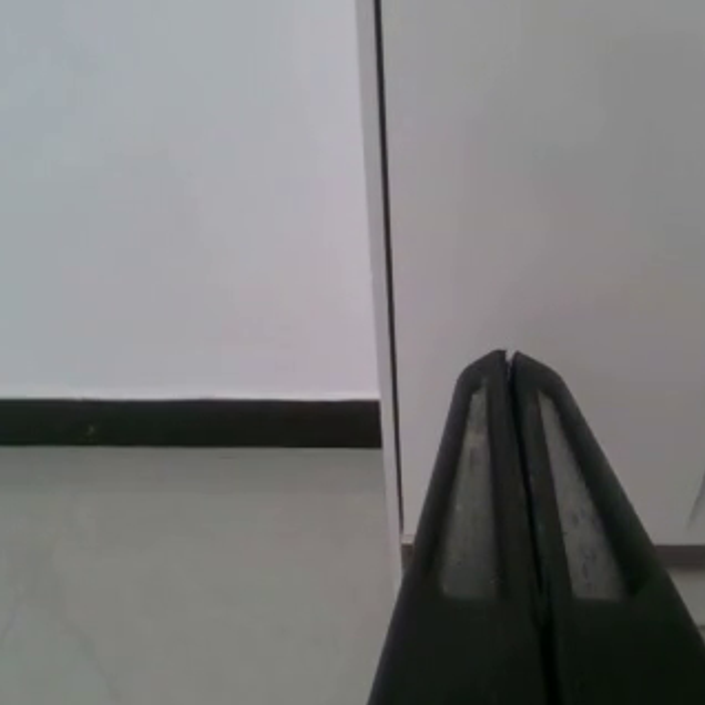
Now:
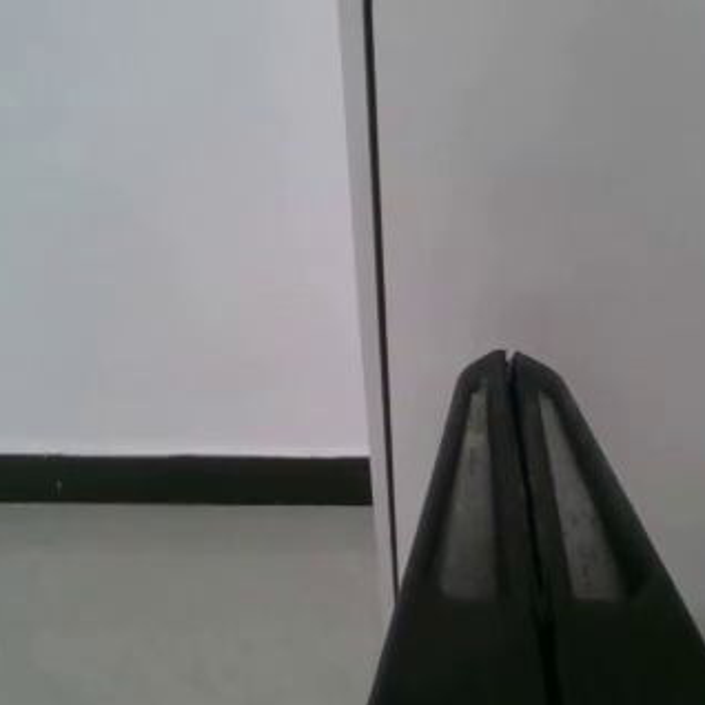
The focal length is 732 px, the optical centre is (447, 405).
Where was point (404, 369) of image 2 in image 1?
[409, 272]
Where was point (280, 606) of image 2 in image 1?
[295, 531]
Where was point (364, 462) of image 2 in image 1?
[374, 405]
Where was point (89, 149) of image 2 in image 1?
[129, 113]
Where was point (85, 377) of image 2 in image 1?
[118, 325]
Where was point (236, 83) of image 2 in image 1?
[258, 52]
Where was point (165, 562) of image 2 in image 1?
[190, 495]
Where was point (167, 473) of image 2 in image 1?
[191, 416]
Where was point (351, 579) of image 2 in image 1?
[359, 508]
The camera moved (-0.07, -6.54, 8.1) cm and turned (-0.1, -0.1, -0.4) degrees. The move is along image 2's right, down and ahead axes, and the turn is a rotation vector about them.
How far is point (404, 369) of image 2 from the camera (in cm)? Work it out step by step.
In image 1: (409, 272)
Lens distortion: small
Corrected for the turn = (409, 272) rotated by (0.1, 0.1, 0.4) degrees = (411, 270)
Parallax in y = 270 - 369 = -99 px
Pixels from centre = 270 - 405 = -135 px
Depth = (focal length * move down - pixels from centre * move ahead) / parallax = (732 * (-6.54) - (-135) * 8.1) / (-99) = (-4787.28 - (-1093.5)) / (-99) = -3693.78 / (-99) = 37.3 cm
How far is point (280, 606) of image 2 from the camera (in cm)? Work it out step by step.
In image 1: (295, 531)
Lens distortion: small
Corrected for the turn = (295, 531) rotated by (0.1, 0.1, 0.4) degrees = (296, 529)
Parallax in y = 529 - 606 = -77 px
Pixels from centre = 529 - 405 = 124 px
Depth = (focal length * move down - pixels from centre * move ahead) / parallax = (732 * (-6.54) - 124 * 8.1) / (-77) = (-4787.28 - 1004.4) / (-77) = -5791.68 / (-77) = 75.2 cm
